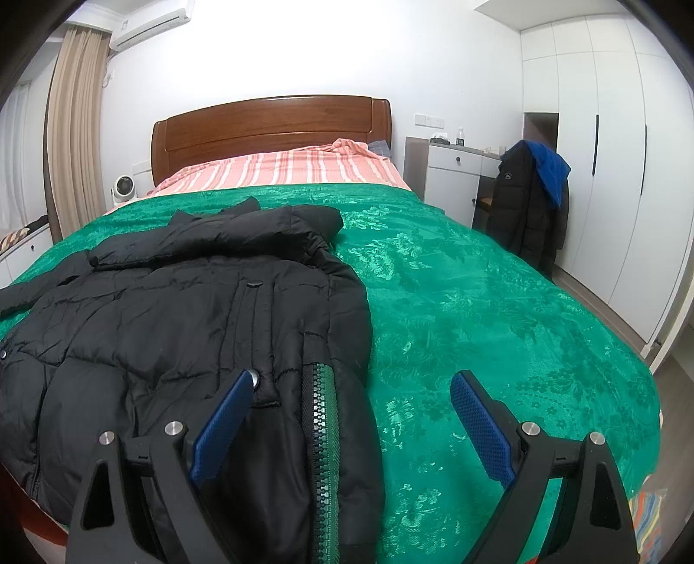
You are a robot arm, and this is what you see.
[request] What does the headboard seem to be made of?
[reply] It seems to be made of brown wood.
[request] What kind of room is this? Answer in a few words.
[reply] A bedroom
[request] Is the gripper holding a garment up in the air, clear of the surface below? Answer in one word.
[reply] No
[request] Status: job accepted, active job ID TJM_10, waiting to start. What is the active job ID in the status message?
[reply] The active job ID is TJM_10.
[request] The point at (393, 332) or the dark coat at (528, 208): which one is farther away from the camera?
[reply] the dark coat at (528, 208)
